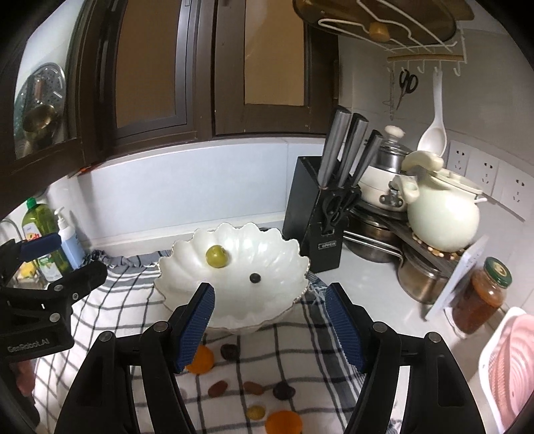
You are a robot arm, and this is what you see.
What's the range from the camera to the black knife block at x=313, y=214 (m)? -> About 0.362 m from the camera.
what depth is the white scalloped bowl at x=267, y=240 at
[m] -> Depth: 0.459 m.
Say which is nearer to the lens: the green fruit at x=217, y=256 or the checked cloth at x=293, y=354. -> The closer one is the checked cloth.
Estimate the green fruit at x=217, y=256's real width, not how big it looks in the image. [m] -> About 0.051 m across.
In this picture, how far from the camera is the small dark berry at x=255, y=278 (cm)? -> Somewhere near 39.7 cm.
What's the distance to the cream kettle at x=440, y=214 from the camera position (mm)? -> The cream kettle at x=440, y=214 sits about 248 mm away.
